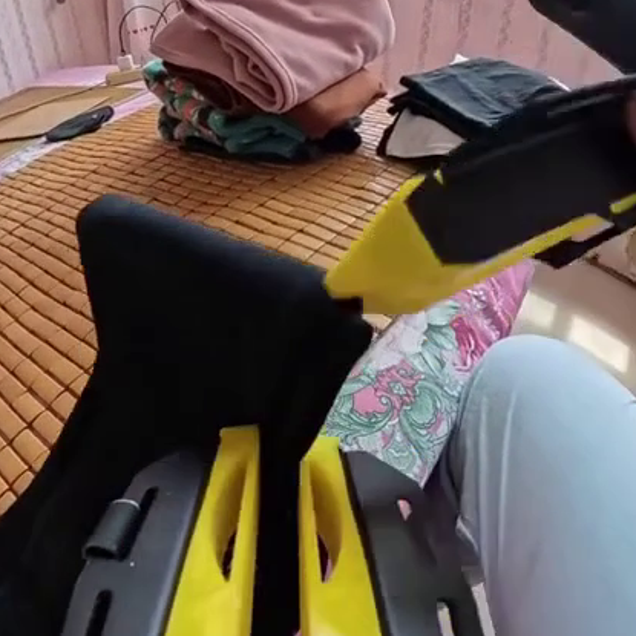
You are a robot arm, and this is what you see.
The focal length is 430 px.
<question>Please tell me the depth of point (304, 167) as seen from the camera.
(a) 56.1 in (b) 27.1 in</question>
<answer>(b) 27.1 in</answer>
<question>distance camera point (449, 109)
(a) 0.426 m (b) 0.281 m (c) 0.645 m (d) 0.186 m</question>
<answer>(c) 0.645 m</answer>
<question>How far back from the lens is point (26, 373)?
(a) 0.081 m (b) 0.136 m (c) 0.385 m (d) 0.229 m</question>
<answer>(c) 0.385 m</answer>
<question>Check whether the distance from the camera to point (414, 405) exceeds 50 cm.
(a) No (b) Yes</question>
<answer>(a) No</answer>
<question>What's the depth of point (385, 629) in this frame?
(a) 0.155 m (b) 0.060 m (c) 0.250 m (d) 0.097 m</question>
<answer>(b) 0.060 m</answer>
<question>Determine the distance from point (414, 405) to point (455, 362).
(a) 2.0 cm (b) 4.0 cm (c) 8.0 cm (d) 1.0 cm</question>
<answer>(c) 8.0 cm</answer>
